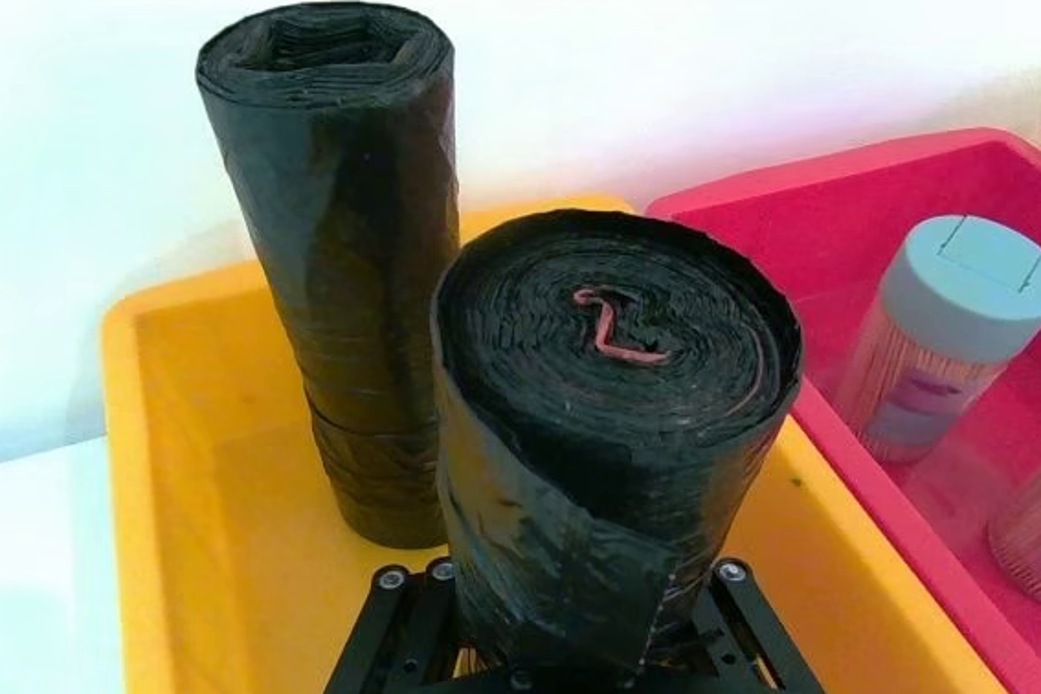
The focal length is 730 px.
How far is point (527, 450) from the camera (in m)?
0.087
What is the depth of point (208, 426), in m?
0.262
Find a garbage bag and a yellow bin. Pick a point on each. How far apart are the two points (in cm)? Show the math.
Garbage bag: pixel (619, 353), depth ~ 9.3 cm
Yellow bin: pixel (245, 571), depth ~ 24.0 cm
Gap in the image plane ~ 12.3 cm
Depth gap = 24.0 - 9.3 = 14.7 cm
Straight-line distance = sqrt(gap in the image plane**2 + depth gap**2) = sqrt(12.3**2 + 14.7**2) = 19.2 cm
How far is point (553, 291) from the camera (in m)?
0.100
